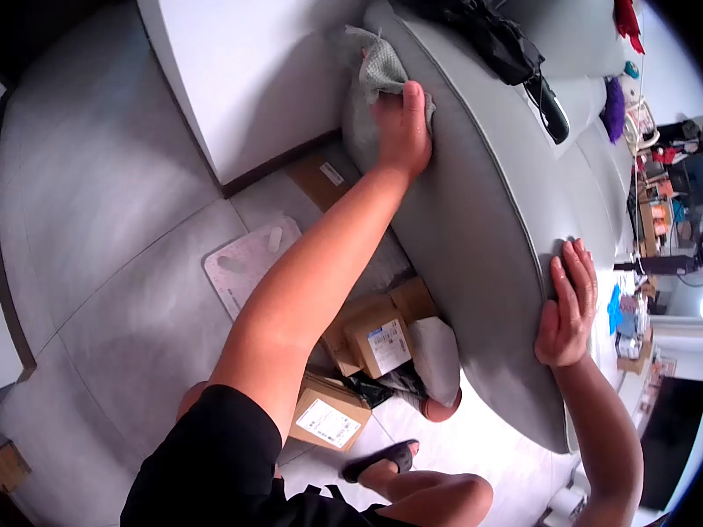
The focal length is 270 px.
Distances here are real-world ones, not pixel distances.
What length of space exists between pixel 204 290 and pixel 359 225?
21.75 inches

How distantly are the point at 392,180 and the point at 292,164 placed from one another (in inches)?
21.14

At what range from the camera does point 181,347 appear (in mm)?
629

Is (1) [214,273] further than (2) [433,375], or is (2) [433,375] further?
(1) [214,273]

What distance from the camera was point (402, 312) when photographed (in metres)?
0.62

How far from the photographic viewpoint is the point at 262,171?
70.2 centimetres

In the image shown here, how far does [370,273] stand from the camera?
0.74 metres

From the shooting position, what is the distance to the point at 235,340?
25.8 cm

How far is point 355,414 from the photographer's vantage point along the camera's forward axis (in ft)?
1.67

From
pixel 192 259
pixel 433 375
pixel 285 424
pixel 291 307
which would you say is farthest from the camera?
pixel 192 259

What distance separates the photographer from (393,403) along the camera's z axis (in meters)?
0.78

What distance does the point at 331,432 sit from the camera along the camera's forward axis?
1.610 feet

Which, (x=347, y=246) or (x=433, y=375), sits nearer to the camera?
(x=347, y=246)

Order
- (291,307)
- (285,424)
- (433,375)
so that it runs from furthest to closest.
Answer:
(433,375), (291,307), (285,424)

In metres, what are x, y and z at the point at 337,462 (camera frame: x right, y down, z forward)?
(-0.035, 0.640, 0.695)

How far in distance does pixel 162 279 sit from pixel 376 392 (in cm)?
65.4

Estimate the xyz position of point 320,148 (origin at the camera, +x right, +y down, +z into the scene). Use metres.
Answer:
(-0.089, -0.352, 0.767)

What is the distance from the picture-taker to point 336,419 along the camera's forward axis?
498mm

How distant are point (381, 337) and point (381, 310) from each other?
90mm

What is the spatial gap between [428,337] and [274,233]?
466 millimetres

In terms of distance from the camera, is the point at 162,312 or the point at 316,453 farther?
the point at 316,453

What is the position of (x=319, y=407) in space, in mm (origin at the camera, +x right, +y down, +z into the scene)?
(-61, 294, 492)

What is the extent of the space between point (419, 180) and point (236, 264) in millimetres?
509
